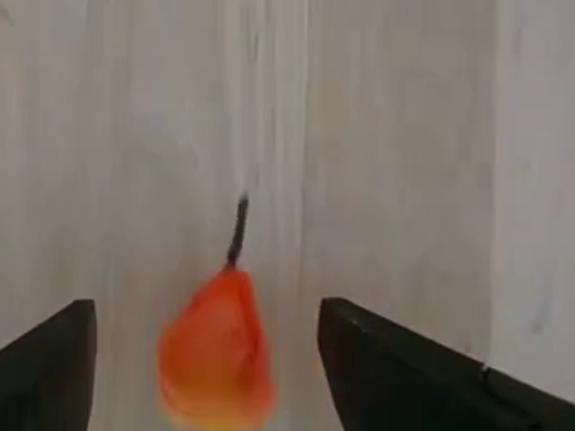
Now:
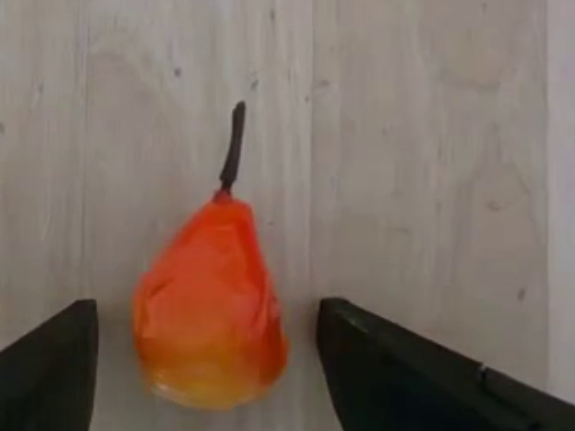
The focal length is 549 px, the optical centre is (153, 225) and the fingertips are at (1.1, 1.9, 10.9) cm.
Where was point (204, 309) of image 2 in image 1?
[212, 359]
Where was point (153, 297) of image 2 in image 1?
[172, 347]
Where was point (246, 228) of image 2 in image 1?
[246, 294]
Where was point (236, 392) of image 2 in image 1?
[236, 425]
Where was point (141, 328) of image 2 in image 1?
[163, 371]
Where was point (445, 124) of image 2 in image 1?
[409, 207]
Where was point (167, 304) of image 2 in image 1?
[183, 354]
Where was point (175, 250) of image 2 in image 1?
[191, 310]
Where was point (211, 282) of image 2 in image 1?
[217, 338]
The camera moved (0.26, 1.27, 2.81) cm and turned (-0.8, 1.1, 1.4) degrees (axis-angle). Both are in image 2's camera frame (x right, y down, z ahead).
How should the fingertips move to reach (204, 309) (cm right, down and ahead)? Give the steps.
Match in image 1: (212, 359)
Lens distortion: small
Without the rotation = (212, 359) rotated by (0.8, -1.1, -1.4) degrees = (204, 349)
Shift in y = 349 - 309 = 40 px
Pixels from centre = 349 - 225 = 124 px
Depth = (focal length * move down - pixels from centre * move ahead) / shift = (549 * 1.27 - 124 * 2.81) / 40 = (697.23 - 348.44) / 40 = 348.79 / 40 = 8.7 cm
Right of the camera = (x - centre x) * depth / focal length = (204 - 153) * 8.7 / 549 = 0.8 cm
Down from the camera = (y - centre y) * depth / focal length = (309 - 225) * 8.7 / 549 = 1.3 cm
Offset = (right, down, depth) - fingertips = (0.8, 1.3, 8.7) - (1.1, 1.9, 10.9) = (-0.3, -0.6, -2.2) cm
Would the fingertips close on that exact spot? maybe
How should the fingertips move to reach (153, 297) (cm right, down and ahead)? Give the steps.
Match in image 1: (172, 347)
Lens distortion: small
Without the rotation = (172, 347) rotated by (0.8, -1.1, -1.4) degrees = (164, 339)
Shift in y = 339 - 297 = 42 px
Pixels from centre = 339 - 225 = 114 px
Depth = (focal length * move down - pixels from centre * move ahead) / shift = (549 * 1.27 - 114 * 2.81) / 42 = (697.23 - 320.34) / 42 = 376.89 / 42 = 9.0 cm
Right of the camera = (x - centre x) * depth / focal length = (153 - 153) * 9.0 / 549 = 0.0 cm
Down from the camera = (y - centre y) * depth / focal length = (297 - 225) * 9.0 / 549 = 1.2 cm
Offset = (right, down, depth) - fingertips = (0.0, 1.2, 9.0) - (1.1, 1.9, 10.9) = (-1.1, -0.7, -1.9) cm
Would the fingertips close on that exact spot? maybe
